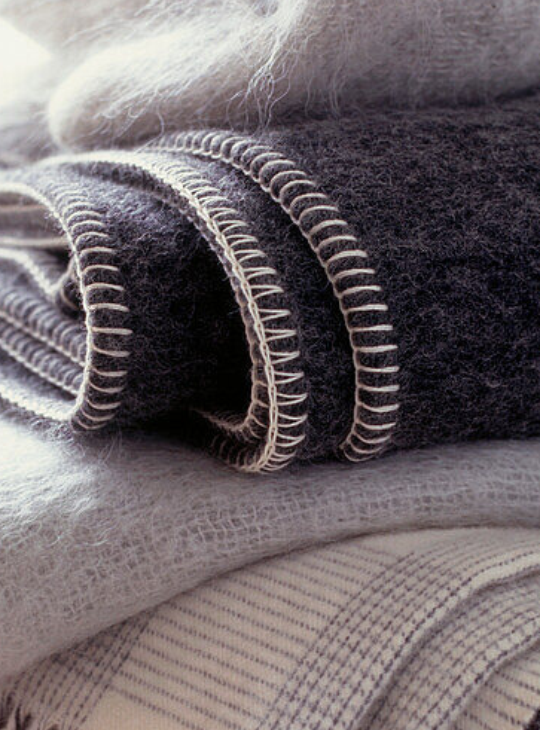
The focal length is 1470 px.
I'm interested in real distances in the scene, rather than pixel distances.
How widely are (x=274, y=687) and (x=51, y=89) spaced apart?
0.30m

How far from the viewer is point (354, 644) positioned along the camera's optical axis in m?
0.38

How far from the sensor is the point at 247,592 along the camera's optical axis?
0.41 metres

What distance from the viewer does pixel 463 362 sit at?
418 millimetres

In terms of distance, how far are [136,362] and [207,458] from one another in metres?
0.05

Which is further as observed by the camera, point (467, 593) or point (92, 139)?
point (92, 139)

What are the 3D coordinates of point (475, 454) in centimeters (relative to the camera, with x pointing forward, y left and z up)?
(45, -6, -3)

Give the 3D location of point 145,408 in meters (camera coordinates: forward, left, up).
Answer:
(0.41, 0.03, -0.01)

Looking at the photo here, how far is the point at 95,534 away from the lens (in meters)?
0.39

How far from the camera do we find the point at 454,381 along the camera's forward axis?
16.5 inches

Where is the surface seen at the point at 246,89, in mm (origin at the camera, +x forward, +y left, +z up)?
(471, 8, 88)

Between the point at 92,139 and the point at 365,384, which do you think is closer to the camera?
the point at 365,384

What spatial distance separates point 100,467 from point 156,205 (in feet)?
0.25

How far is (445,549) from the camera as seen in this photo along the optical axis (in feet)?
1.35

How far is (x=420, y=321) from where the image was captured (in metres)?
0.40

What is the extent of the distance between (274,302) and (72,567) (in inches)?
3.5

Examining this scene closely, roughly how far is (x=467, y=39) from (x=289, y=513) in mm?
174

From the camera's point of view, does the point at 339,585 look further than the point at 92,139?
No

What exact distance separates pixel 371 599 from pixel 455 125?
0.51 feet

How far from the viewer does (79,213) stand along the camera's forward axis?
0.40m

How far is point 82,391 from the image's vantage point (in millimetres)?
399
